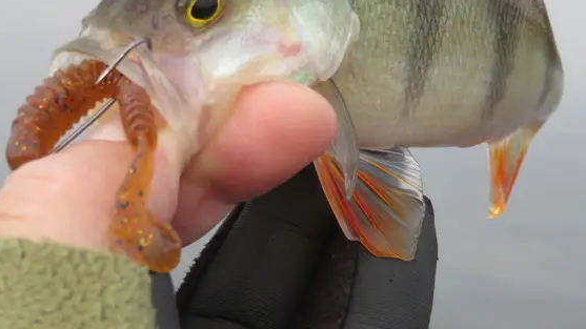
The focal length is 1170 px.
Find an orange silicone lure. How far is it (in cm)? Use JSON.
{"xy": [139, 134], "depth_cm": 23.4}
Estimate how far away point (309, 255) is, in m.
0.341
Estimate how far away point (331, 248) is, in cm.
34.1
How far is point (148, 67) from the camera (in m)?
0.255
